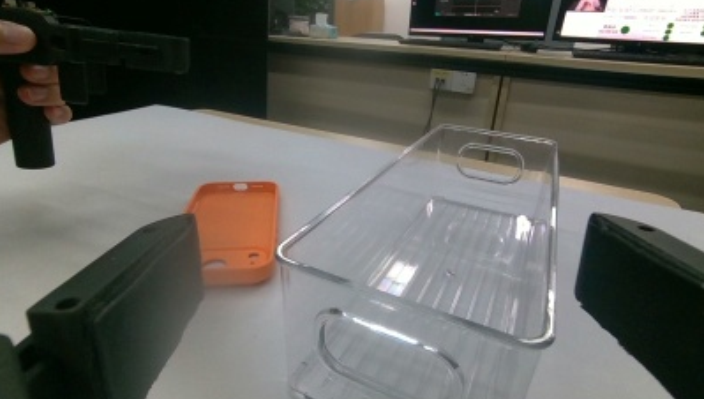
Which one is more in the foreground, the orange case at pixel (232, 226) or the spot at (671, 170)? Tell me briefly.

Looks like the orange case at pixel (232, 226).

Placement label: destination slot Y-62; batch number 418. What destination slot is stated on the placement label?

The stated destination slot is Y-62.

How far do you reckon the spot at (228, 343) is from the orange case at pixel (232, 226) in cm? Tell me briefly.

Straight line: 12.3cm.

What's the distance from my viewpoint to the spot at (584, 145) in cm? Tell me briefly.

135.2cm, roughly.

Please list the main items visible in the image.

Clear container, orange phone case, black gripper jaws, hand with black device, table, monitors.

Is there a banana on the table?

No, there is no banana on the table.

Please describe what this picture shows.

The picture shows a clear plastic container and an orange phone case on a white table, with black gripper jaws at the edges, a hand holding a black device at the left, and monitors in the background.

